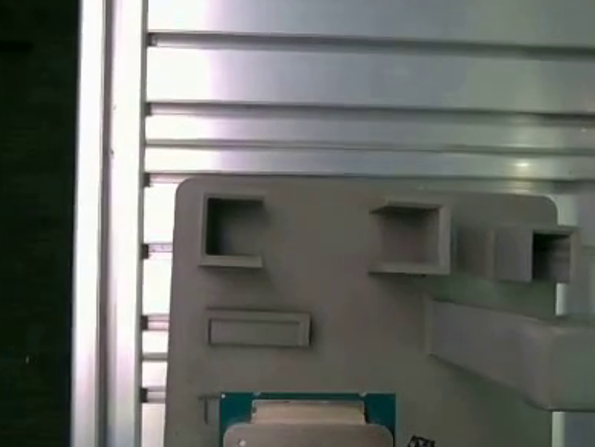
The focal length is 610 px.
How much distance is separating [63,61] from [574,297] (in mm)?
1059

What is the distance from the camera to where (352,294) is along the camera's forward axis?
0.338 m

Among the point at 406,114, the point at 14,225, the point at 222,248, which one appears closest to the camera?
the point at 222,248

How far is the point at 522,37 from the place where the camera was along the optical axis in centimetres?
36.5

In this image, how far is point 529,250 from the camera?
310 millimetres

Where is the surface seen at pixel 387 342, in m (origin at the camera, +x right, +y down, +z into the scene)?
(0.050, 0.066, 0.339)

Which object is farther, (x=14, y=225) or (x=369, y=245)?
(x=14, y=225)

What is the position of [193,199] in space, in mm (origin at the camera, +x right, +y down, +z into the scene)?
(-57, -13, 332)

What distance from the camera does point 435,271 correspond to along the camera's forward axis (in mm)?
304

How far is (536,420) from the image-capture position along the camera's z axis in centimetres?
34.8

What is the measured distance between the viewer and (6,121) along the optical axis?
1.130 m

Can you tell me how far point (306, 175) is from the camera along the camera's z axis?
1.138 feet

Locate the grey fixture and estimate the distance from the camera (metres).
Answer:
(347, 305), 0.338 metres

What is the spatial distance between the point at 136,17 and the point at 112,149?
76 millimetres

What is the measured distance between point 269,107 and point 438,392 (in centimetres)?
18.6

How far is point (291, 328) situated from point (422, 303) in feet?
0.252

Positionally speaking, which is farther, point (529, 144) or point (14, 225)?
point (14, 225)

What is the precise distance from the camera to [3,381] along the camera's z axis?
1.100m
